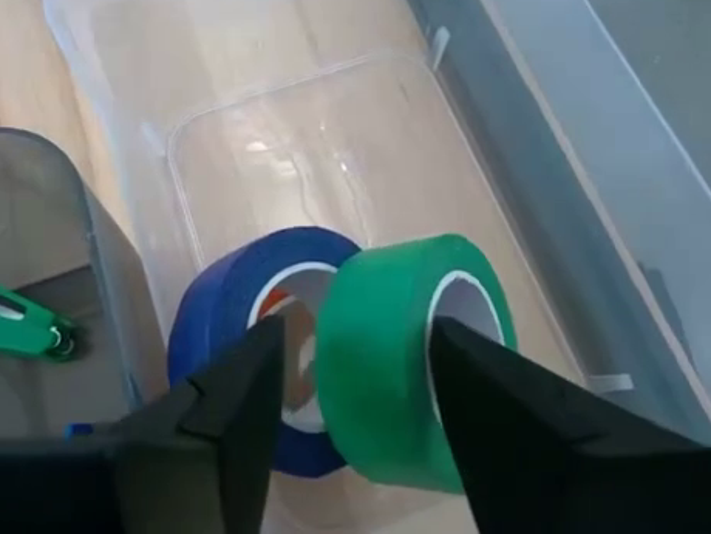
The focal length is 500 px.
Input: What's the distance between the gripper's fingertips and the green stapler remover at 14,321? Measure in metres. Return JSON.
Output: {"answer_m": 0.129}
Input: If I wanted my jaws lined up with the green tape roll at 399,364, how far would I slide sideways? Measure in metres. Return JSON. Positive means right.
Output: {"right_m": 0.006}
Input: i need the depth for the green tape roll at 399,364
Measure in metres. Return JSON.
Output: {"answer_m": 0.101}
